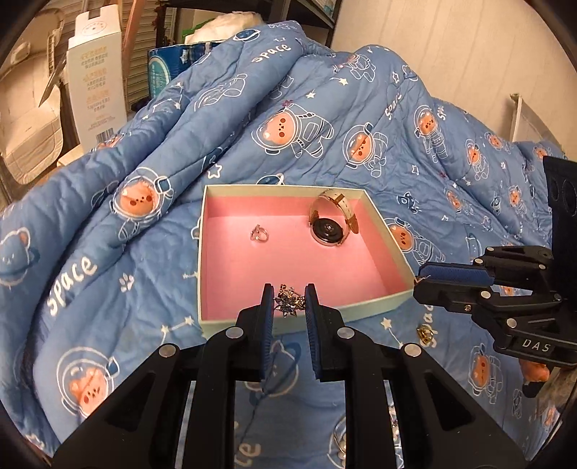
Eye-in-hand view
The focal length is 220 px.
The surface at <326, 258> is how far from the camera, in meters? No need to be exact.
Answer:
0.25
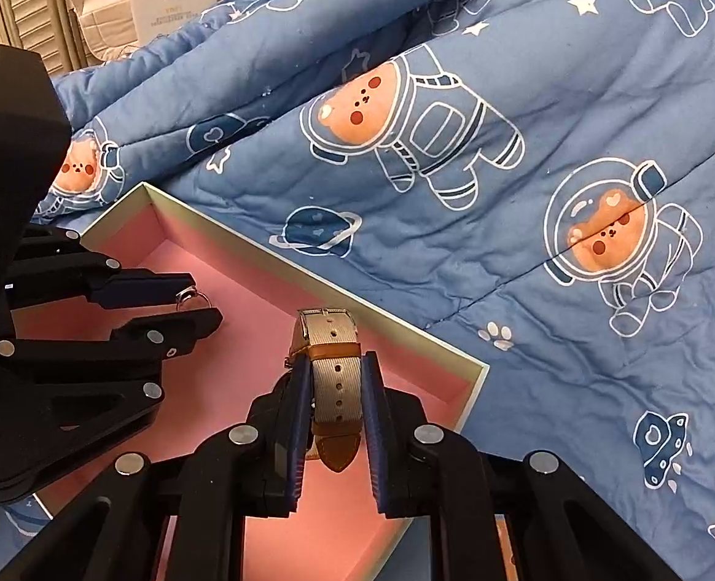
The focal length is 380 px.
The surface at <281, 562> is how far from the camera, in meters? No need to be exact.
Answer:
0.13
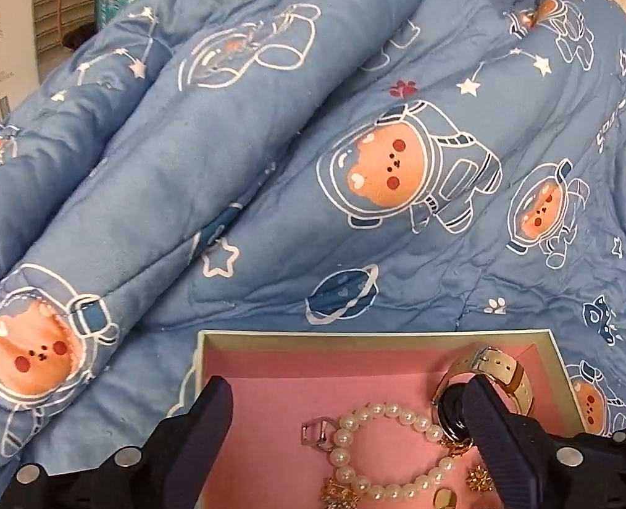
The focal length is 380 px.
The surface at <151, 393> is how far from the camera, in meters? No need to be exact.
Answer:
0.17
